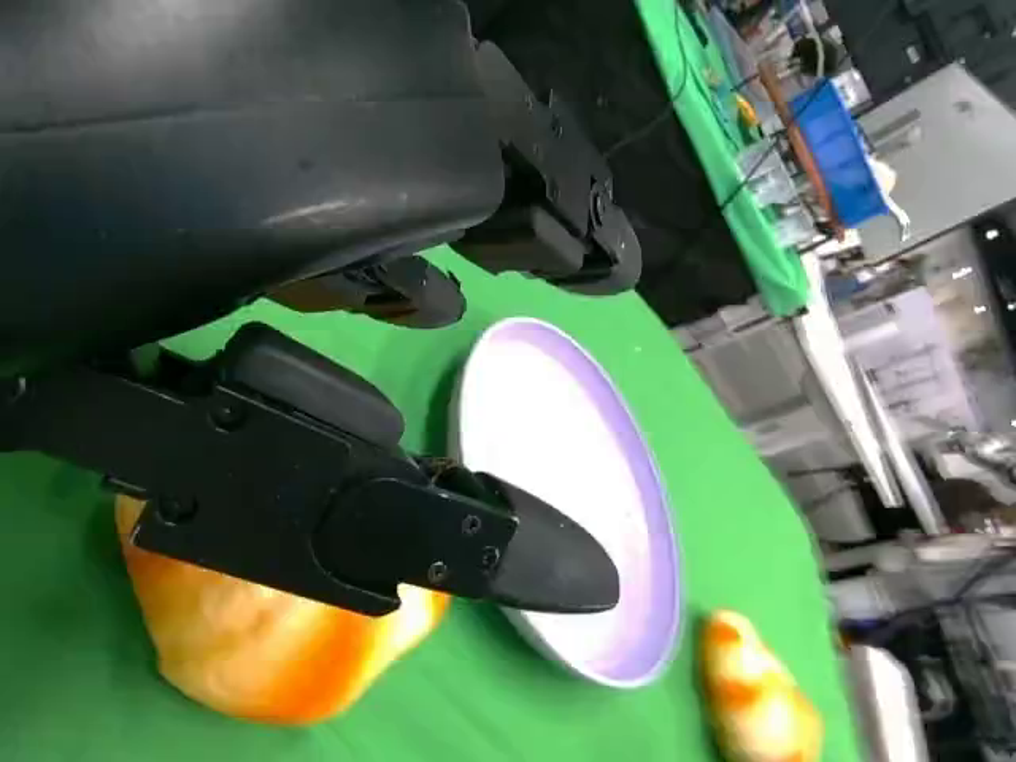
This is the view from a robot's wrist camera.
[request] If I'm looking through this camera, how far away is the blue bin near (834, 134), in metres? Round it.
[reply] ~1.00 metres
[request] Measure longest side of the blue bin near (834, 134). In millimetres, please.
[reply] ~240 millimetres
